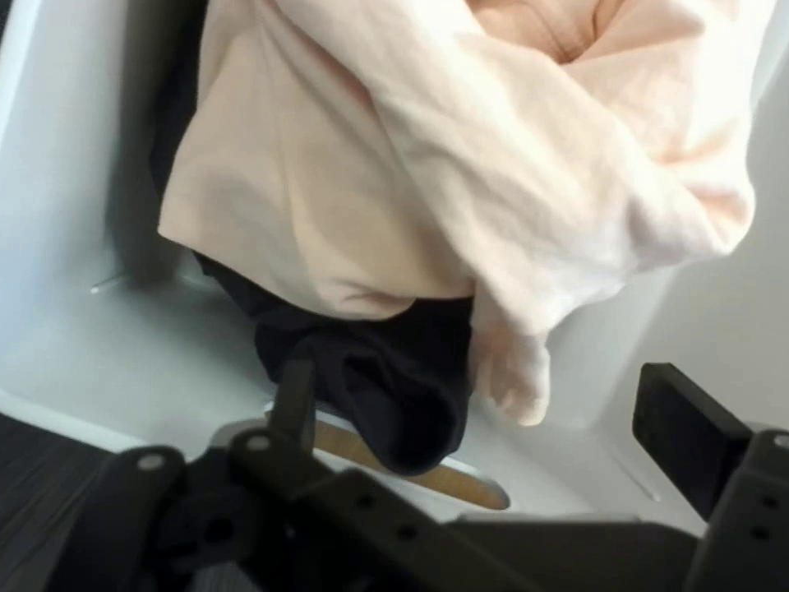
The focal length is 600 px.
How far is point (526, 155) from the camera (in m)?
0.146
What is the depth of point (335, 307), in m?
0.192
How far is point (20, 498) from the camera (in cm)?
45.4
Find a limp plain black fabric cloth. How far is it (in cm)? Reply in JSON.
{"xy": [375, 370], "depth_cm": 22.4}
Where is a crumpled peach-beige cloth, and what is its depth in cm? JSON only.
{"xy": [444, 181], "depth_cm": 14.8}
